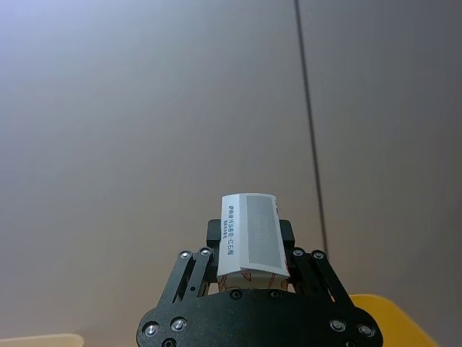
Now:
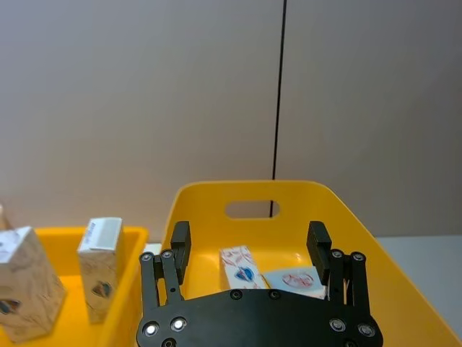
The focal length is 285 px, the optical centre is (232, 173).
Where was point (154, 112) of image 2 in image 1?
hidden
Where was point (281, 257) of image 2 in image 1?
out of view
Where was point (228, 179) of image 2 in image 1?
hidden
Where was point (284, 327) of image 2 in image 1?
on the gripper
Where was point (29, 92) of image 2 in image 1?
[115, 235]
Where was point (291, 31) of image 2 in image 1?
[322, 162]
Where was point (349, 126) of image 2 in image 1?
[394, 234]
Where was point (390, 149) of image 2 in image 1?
[445, 252]
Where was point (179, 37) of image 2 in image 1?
[231, 179]
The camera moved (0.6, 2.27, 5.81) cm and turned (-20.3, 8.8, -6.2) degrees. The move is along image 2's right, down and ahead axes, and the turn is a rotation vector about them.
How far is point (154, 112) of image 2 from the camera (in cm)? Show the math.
Match in image 1: hidden, so can't triangulate
Depth ≈ 37.8 cm
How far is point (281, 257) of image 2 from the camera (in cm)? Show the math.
Match in image 1: out of view, so can't triangulate
Depth ≈ 42.6 cm
